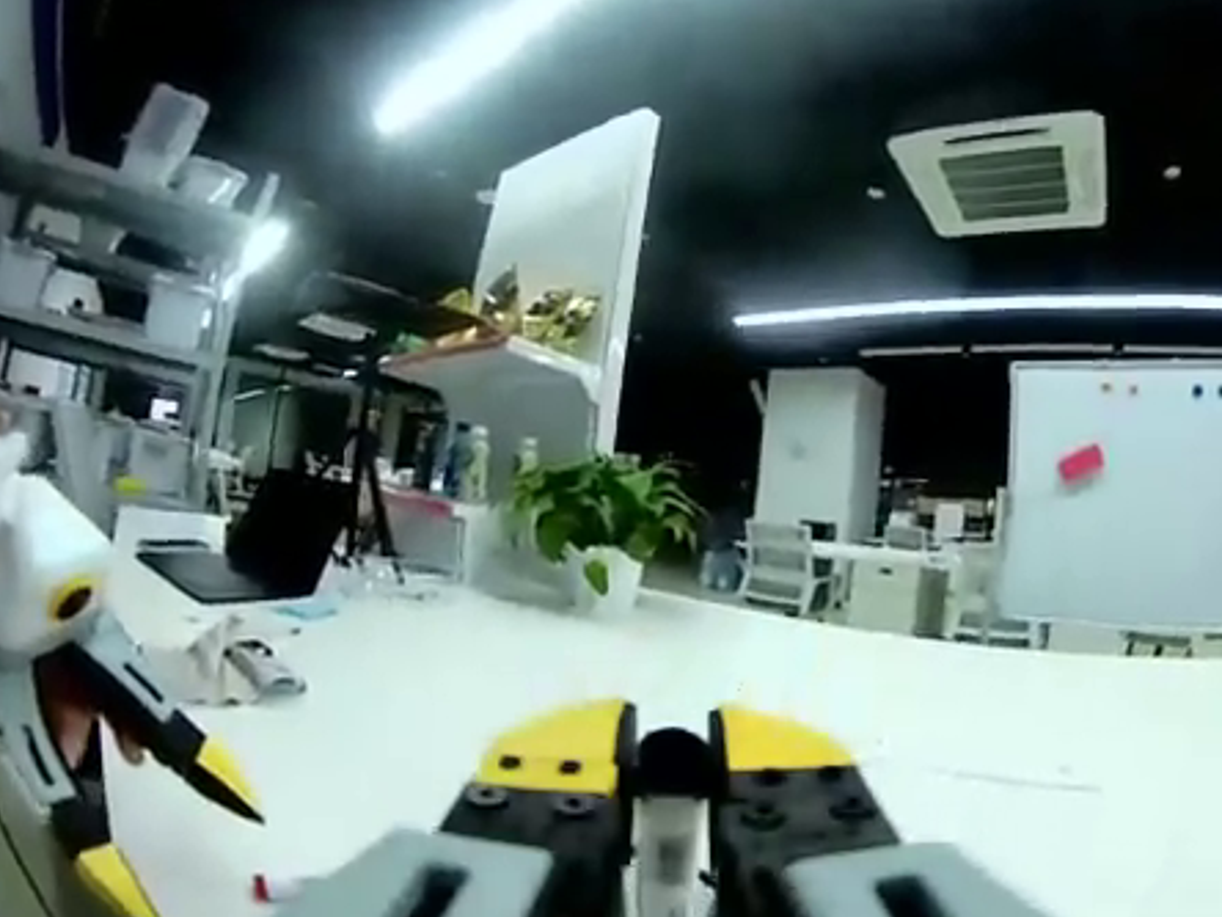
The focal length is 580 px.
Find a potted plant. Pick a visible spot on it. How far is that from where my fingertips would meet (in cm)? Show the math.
Where the fingertips would meet: at (726, 661), depth ≈ 12.8 cm
Potted plant: at (601, 513), depth ≈ 99.9 cm
Forward = object depth − fingertip depth = 99.9 − 12.8 = 87.1 cm
Right of the fingertips ≈ -14.6 cm
Down from the fingertips ≈ 10.0 cm
Distance = √(forward² + right² + down²) = √(87.1² + (-14.6)² + 10.0²) = 88.9 cm
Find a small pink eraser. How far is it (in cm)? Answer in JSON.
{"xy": [1083, 464], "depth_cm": 105.5}
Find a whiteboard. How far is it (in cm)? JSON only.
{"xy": [1102, 535], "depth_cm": 99.9}
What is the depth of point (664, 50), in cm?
200.2
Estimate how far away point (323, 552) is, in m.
0.803
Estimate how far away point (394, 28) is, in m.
1.872
